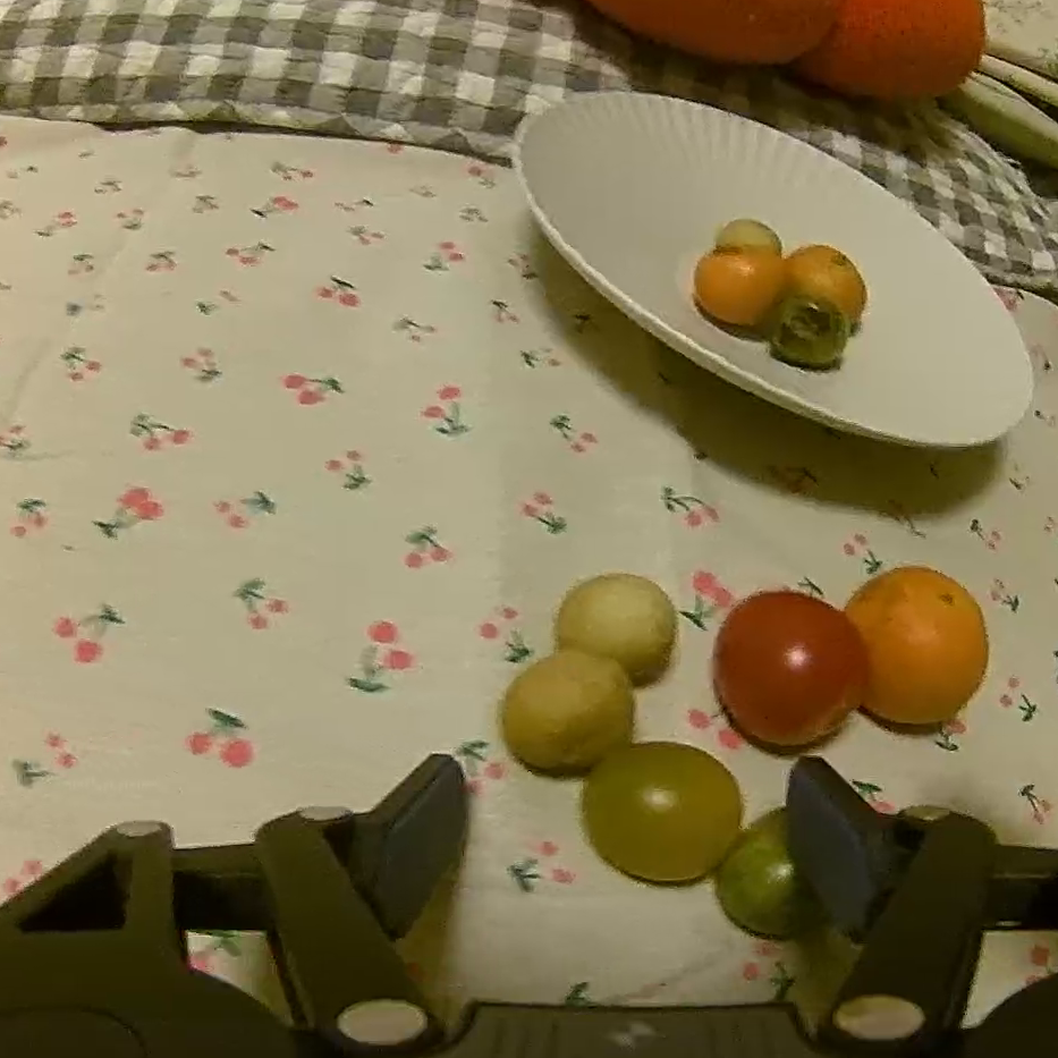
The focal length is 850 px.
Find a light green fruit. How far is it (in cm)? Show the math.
Position in the image: (661, 812)
Edges: (581, 814), (743, 814)
Span in pixels = 743 − 581 = 162 px
Real span ≈ 3.2 cm
Distance from the camera = focal length × real span ÷ span in pixels = 850 × 3.2 ÷ 162 = 16.8 cm
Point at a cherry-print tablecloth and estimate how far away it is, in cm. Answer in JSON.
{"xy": [130, 492], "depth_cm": 18.4}
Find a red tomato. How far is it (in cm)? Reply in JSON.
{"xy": [787, 665], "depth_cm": 18.4}
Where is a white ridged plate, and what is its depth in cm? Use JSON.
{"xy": [594, 152], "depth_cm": 29.3}
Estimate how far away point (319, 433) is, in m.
0.214
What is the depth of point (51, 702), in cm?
14.7
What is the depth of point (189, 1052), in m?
0.051
